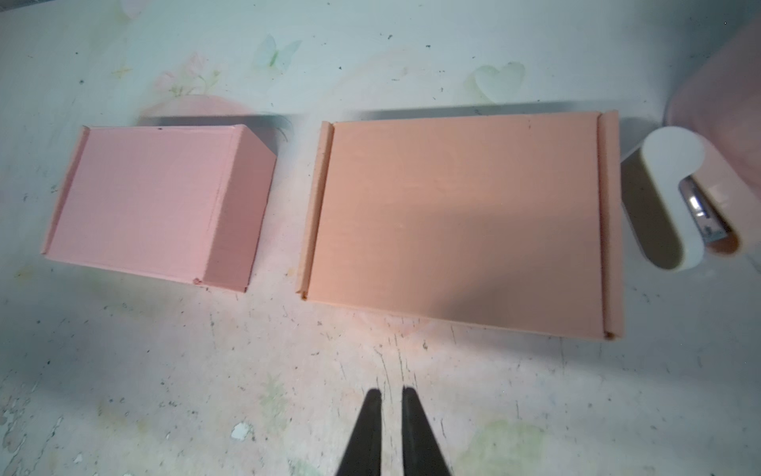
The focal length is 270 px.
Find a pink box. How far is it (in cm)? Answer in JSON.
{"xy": [152, 202], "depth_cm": 18.6}
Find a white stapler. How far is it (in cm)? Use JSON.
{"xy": [675, 197], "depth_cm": 13.1}
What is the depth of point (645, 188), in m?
0.139
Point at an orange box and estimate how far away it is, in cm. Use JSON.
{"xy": [461, 223], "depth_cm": 13.7}
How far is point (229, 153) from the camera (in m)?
0.179
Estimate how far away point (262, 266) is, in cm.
20.5
